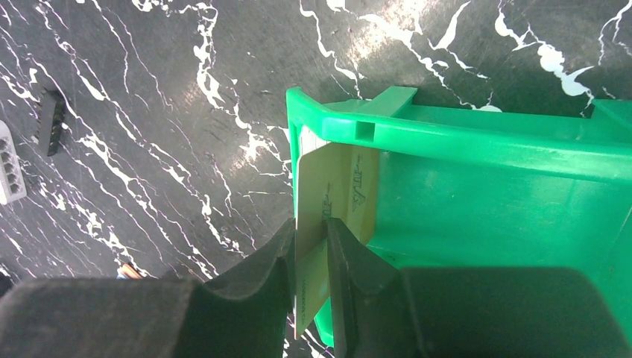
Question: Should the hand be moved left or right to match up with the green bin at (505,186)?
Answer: Right.

